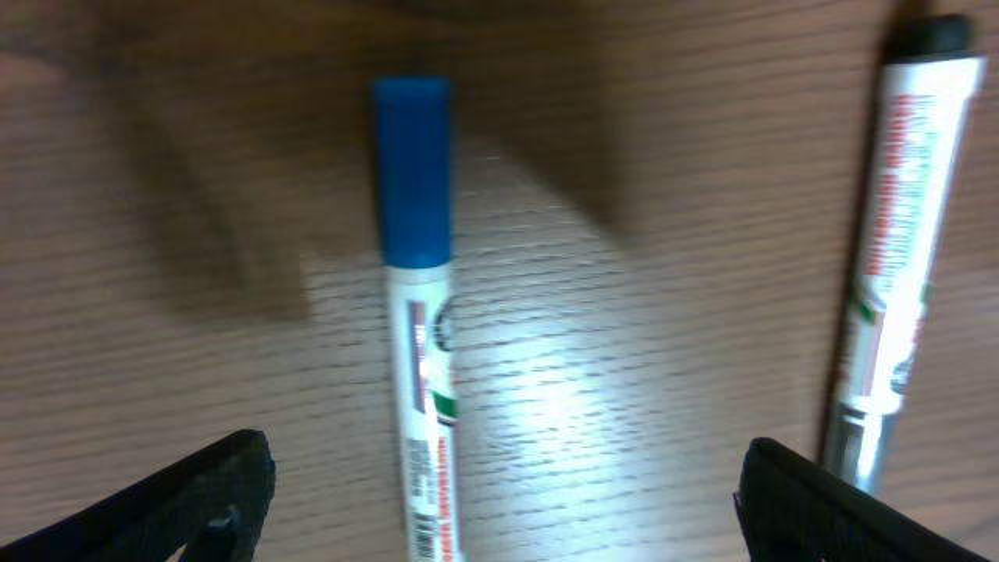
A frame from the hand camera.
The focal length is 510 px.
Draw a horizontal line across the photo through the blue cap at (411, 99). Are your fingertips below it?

Yes

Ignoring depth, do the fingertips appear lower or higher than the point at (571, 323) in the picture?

Lower

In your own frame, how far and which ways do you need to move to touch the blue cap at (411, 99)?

Left 0.017 m / up 0.061 m / forward 0.036 m

